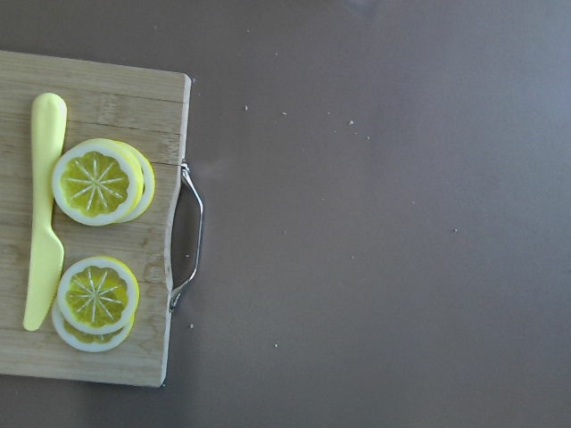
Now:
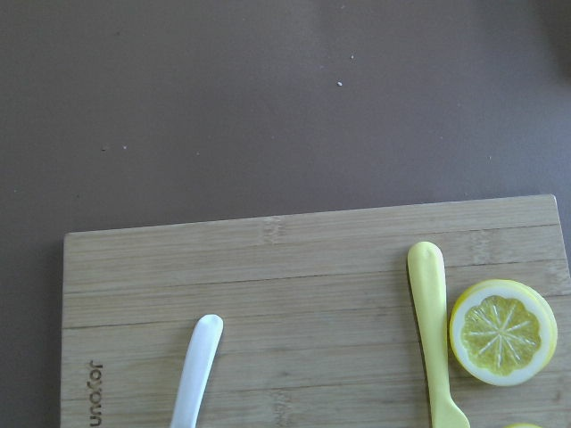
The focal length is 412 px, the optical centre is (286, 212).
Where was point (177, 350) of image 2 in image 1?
out of view
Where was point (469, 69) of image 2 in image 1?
out of view
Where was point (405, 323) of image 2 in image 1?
[27, 162]
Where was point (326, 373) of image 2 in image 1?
out of view
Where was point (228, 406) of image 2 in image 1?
out of view
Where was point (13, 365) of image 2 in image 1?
out of view
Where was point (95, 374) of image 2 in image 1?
out of view
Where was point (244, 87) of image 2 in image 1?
out of view
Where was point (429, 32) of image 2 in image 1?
out of view
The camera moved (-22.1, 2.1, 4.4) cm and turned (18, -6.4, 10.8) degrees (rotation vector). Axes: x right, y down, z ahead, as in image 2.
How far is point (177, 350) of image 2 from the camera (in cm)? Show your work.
Same point in image 1: out of view, so can't triangulate
Estimated depth ≈ 26.6 cm
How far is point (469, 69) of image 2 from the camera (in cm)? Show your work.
Same point in image 1: out of view, so can't triangulate
Estimated depth ≈ 30.6 cm
